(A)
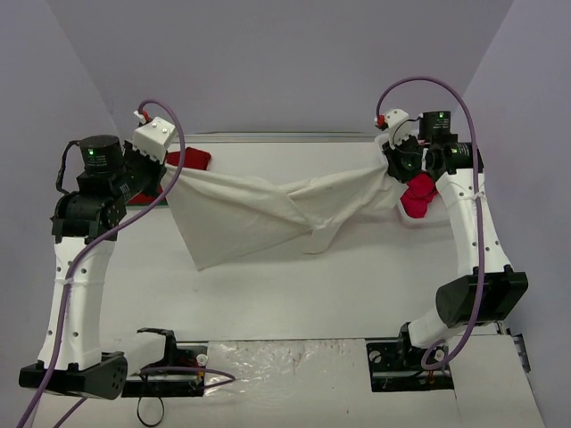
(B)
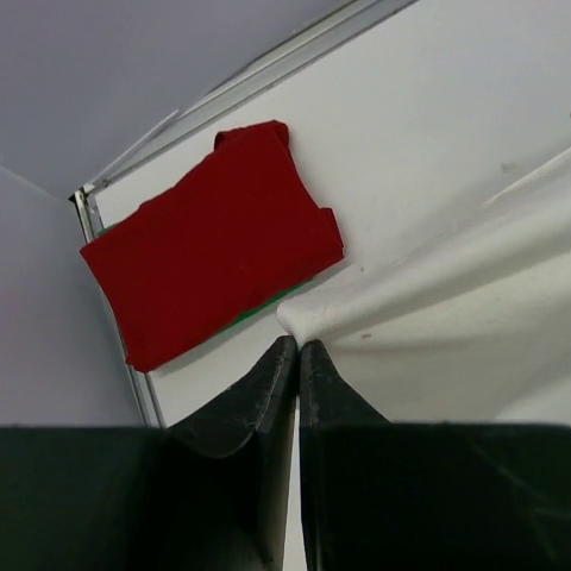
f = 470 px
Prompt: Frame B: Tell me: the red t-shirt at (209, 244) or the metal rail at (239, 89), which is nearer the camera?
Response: The red t-shirt

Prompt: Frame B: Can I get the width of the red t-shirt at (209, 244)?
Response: 178mm

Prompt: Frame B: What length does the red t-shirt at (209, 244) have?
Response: 263mm

